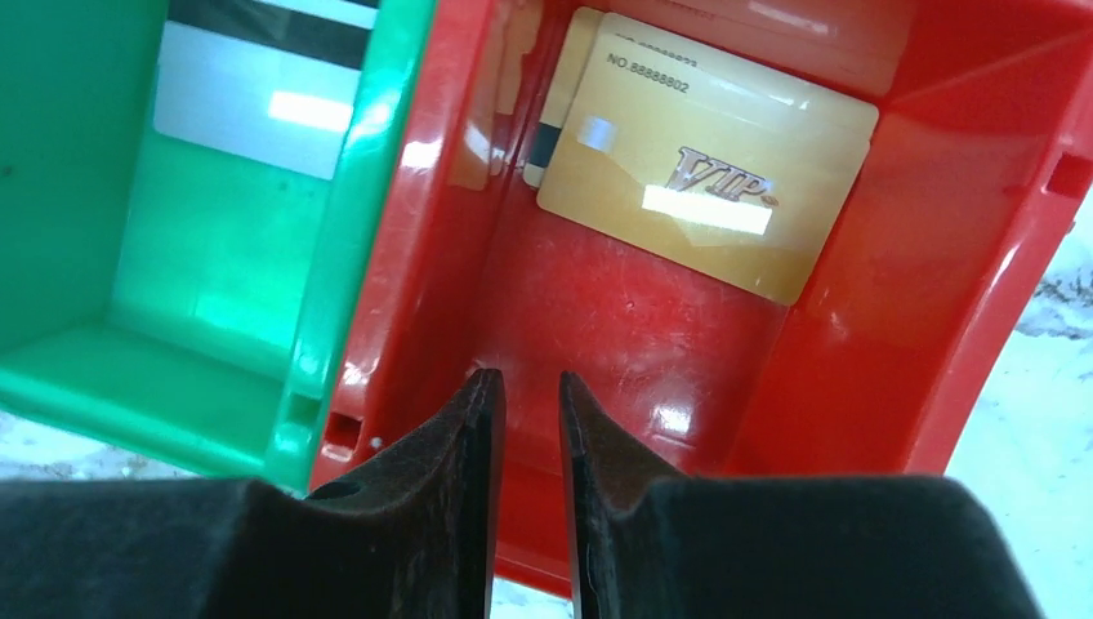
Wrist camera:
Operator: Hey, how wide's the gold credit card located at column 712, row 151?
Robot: around 6 cm
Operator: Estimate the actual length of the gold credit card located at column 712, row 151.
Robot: around 9 cm
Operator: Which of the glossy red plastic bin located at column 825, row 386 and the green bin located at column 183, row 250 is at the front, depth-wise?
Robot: the glossy red plastic bin
